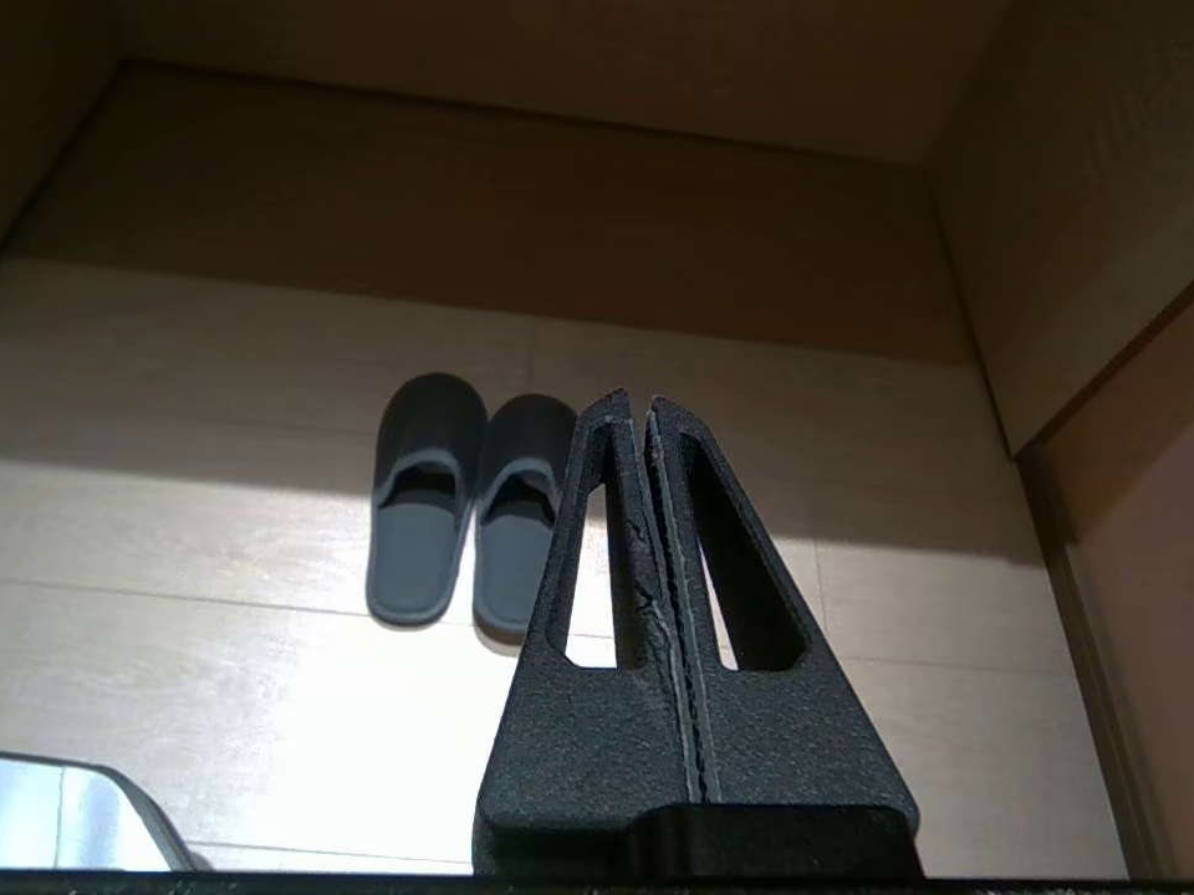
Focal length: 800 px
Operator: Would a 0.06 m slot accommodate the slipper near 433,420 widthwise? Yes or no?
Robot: No.
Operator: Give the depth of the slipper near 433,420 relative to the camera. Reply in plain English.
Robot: It's roughly 0.783 m from the lens.
